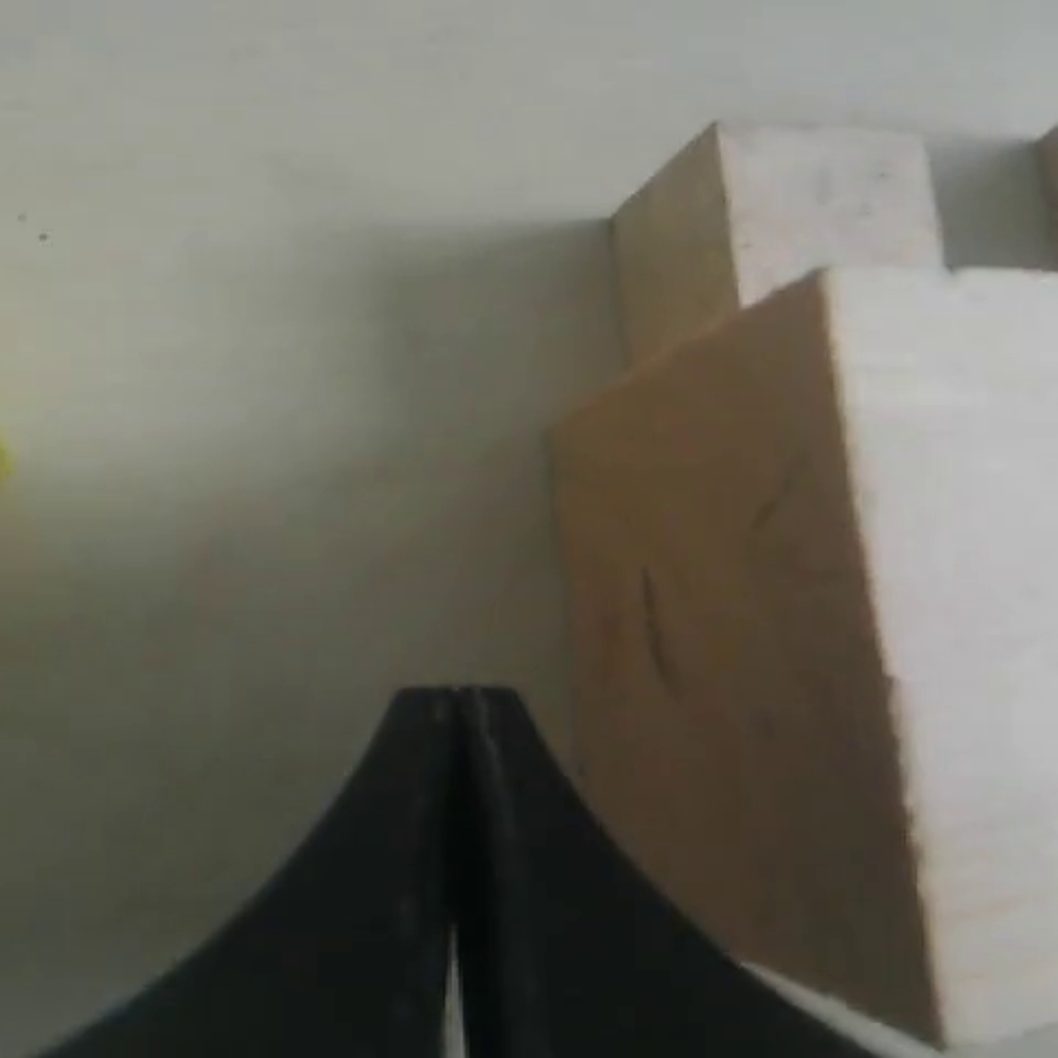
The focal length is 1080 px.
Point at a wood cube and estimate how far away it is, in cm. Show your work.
Position in the image: (862, 523)
Endpoints: (858, 270), (858, 1008)
Span in the image = 1008 - 270 = 738 px
Physical span ≈ 8.0 cm
Distance = focal length · physical span / span in the image = 1080 · 8.0 / 738 = 11.7 cm
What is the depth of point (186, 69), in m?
0.185
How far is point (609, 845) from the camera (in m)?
0.085
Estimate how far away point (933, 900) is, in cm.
10.9
